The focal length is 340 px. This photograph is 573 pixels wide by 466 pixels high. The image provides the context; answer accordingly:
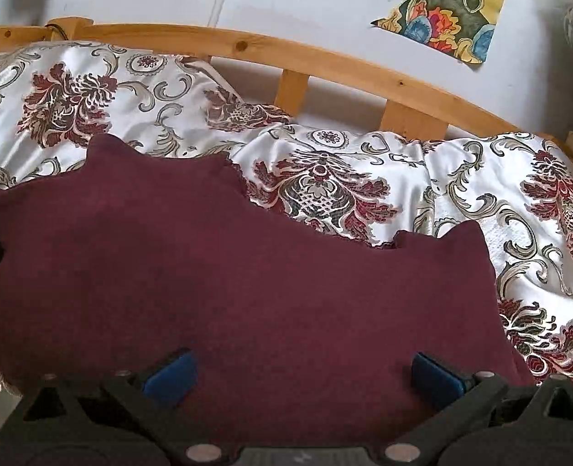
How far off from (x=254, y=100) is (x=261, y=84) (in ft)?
0.105

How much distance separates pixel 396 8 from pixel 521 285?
551 millimetres

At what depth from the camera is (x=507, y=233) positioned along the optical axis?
12.03 inches

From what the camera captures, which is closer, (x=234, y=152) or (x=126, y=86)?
(x=234, y=152)

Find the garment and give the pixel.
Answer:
(227, 285)

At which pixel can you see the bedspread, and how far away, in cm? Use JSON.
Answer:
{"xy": [460, 194], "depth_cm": 37.7}

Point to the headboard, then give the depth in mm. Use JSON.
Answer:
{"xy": [300, 66], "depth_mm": 530}

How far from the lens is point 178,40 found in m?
0.532

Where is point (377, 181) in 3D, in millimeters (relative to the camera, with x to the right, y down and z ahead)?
(99, -58, 361)

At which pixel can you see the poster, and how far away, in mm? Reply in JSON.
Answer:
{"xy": [446, 7], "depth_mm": 496}

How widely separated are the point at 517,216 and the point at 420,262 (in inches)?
7.03

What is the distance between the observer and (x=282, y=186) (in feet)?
1.122

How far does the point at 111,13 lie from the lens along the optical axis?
0.564m

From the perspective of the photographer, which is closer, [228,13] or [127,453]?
[127,453]

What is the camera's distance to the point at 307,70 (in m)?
0.531

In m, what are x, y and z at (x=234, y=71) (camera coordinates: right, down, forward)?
(-0.096, -0.295, 0.563)

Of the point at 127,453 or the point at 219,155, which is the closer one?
the point at 127,453

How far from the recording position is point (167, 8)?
561 mm

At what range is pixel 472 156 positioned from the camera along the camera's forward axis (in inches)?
16.89

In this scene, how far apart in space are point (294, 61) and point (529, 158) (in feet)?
1.318

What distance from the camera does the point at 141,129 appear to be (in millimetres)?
409
